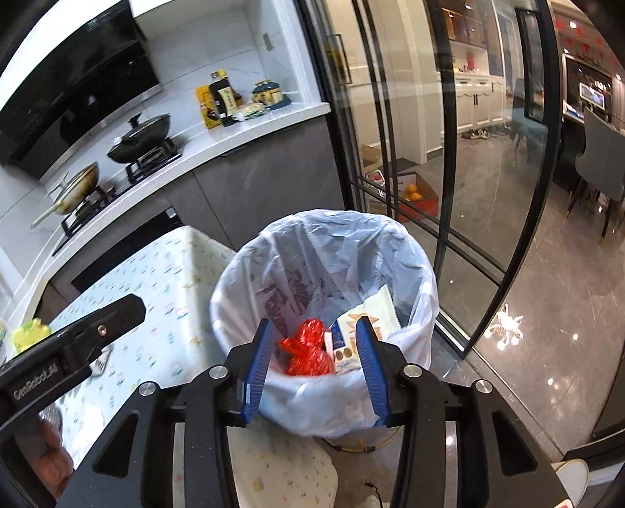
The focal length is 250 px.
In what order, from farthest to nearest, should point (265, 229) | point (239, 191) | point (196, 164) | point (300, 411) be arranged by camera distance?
point (239, 191) > point (196, 164) > point (265, 229) > point (300, 411)

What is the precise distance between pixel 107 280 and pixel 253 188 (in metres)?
0.58

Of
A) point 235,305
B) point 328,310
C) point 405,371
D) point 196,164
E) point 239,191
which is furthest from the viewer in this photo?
point 239,191

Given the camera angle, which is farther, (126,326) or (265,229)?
(265,229)

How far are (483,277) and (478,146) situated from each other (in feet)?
1.20

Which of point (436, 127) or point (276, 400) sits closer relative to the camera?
point (276, 400)

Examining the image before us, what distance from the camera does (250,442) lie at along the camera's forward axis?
19.3 centimetres

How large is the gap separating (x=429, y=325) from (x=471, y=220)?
501 millimetres

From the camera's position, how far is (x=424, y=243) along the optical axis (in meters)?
0.78

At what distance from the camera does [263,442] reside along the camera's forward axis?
0.712ft

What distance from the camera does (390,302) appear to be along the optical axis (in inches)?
13.37

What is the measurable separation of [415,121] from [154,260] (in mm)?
688

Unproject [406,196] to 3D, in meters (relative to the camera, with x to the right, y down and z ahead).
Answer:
(0.309, -0.192, 0.759)

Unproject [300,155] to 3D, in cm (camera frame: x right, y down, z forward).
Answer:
(-4.3, -36.3, 86.1)

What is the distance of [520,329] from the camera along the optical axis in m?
0.76

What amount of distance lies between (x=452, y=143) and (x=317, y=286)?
45.5cm

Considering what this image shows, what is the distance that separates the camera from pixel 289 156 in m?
0.84

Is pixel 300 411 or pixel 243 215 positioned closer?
pixel 300 411

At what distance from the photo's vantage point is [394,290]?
322 mm

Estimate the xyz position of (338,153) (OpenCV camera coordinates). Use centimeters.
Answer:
(10.5, -40.2, 92.5)

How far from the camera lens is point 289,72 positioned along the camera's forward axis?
821 millimetres

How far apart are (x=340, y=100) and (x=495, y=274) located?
0.78 m

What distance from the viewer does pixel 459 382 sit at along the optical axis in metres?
0.71
